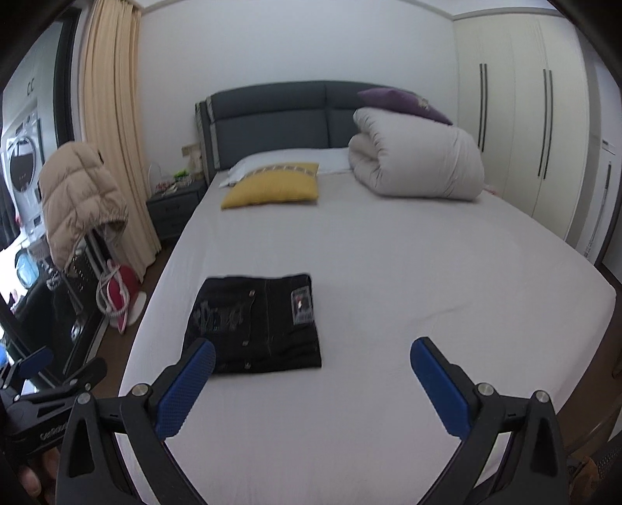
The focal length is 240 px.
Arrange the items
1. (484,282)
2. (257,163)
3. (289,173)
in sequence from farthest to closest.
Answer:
(257,163), (289,173), (484,282)

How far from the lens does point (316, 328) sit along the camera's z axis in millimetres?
422

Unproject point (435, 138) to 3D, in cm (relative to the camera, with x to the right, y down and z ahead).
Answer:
(57.2, -60.8, 87.7)

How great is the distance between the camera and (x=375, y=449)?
0.252 meters

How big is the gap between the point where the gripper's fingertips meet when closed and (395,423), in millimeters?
269

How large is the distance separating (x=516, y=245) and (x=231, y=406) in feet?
3.433

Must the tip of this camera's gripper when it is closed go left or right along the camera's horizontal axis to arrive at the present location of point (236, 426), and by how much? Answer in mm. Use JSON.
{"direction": "left", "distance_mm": 111}

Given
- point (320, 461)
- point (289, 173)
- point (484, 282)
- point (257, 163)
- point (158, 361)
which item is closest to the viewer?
point (320, 461)

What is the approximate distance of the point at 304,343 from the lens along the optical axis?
0.397 m

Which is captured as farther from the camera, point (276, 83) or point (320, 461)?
point (276, 83)

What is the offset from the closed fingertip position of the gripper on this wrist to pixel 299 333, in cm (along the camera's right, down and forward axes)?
(-2.1, 7.4, 28.4)

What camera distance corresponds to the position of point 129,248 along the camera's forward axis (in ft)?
4.347

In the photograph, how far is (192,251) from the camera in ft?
2.346

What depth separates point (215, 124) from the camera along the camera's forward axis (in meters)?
1.575

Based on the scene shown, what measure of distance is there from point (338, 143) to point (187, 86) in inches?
56.52

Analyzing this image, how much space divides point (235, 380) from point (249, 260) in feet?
1.205

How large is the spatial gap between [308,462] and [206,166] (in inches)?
81.34

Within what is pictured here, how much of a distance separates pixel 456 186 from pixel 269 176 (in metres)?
0.909

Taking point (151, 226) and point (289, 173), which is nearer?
point (289, 173)

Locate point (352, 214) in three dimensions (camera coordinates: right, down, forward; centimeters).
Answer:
(15.9, -21.2, 88.6)

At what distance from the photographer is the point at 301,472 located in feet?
0.760

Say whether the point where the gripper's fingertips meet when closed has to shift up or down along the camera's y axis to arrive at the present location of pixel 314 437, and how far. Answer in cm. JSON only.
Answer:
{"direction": "down", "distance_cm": 19.6}

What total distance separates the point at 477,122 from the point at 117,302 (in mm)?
3683

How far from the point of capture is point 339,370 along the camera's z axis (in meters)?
0.368

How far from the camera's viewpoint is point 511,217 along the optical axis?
918mm

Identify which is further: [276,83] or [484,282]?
[276,83]

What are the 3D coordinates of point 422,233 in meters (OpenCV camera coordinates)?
(0.378, -0.123, 0.745)
